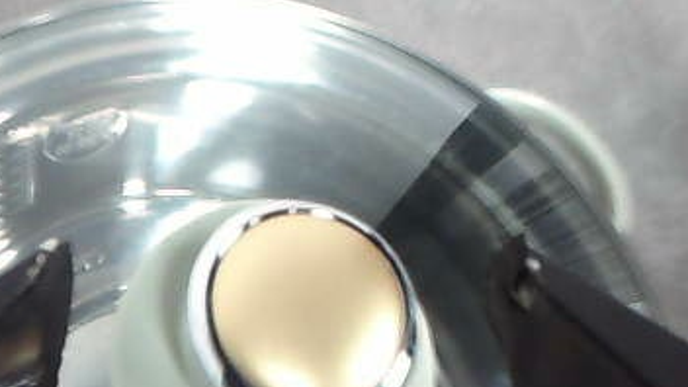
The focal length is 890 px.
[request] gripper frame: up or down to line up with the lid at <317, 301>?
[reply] Down.
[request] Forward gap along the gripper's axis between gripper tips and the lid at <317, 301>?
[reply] 3.0 cm.
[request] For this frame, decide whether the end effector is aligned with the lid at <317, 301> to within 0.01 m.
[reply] No.
